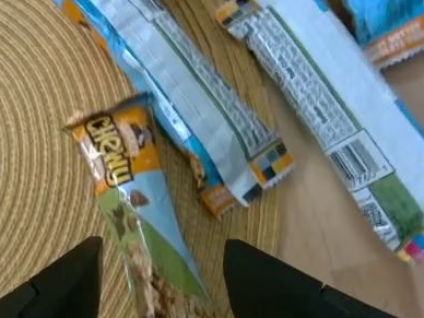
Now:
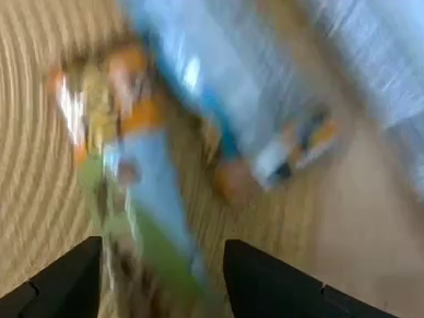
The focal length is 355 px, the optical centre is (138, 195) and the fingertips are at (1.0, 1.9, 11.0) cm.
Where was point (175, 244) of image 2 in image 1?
[175, 251]
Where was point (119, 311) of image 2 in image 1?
[136, 303]
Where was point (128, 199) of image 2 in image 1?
[139, 219]
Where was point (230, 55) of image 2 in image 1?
[208, 107]
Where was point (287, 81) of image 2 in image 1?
[253, 123]
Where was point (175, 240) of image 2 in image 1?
[175, 248]
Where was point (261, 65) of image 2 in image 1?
[233, 112]
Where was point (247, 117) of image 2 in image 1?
[225, 152]
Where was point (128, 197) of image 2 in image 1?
[139, 217]
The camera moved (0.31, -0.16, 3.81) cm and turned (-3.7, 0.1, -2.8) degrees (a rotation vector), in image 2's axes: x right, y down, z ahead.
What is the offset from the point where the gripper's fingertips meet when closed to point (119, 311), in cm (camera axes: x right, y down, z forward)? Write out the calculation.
In image 1: (136, 303)
Lens distortion: small
Corrected for the turn = (136, 303) rotated by (3.7, -0.1, 2.8) degrees = (131, 278)
Disparity in y = 278 - 311 = -33 px
Pixels from centre = 278 - 195 = 83 px
Depth = (focal length * move down - pixels from centre * move ahead) / disparity = (355 * (-0.16) - 83 * 3.81) / (-33) = (-56.8 - 316.23) / (-33) = -373.03 / (-33) = 11.3 cm
Right of the camera = (x - centre x) * depth / focal length = (119 - 138) * 11.3 / 355 = -0.6 cm
Down from the camera = (y - centre y) * depth / focal length = (311 - 195) * 11.3 / 355 = 3.7 cm
From the fingertips = (right, down, depth) - fingertips = (-0.6, 3.7, 11.3) - (1.0, 1.9, 11.0) = (-1.6, 1.8, 0.3) cm
Would closing now pinch that exact spot? no
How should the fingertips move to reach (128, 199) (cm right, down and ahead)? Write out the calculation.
In image 1: (139, 219)
Lens distortion: small, but the parallax is too slight for a reliable depth
Depth by eye ≈ 10.8 cm
Right of the camera = (x - centre x) * depth / focal length = (128 - 138) * 10.8 / 355 = -0.3 cm
Down from the camera = (y - centre y) * depth / focal length = (199 - 195) * 10.8 / 355 = 0.1 cm
From the fingertips = (right, down, depth) - fingertips = (-0.3, 0.1, 10.8) - (1.0, 1.9, 11.0) = (-1.3, -1.8, -0.2) cm
Would closing now pinch that exact spot? maybe
